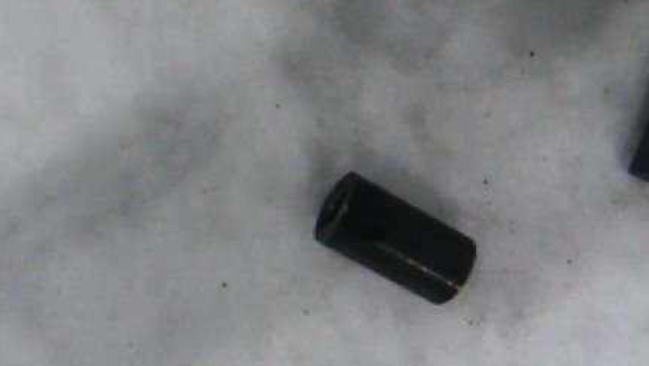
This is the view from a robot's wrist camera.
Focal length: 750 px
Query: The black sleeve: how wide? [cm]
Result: 1.7 centimetres.
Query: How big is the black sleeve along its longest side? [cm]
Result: 3.5 centimetres.
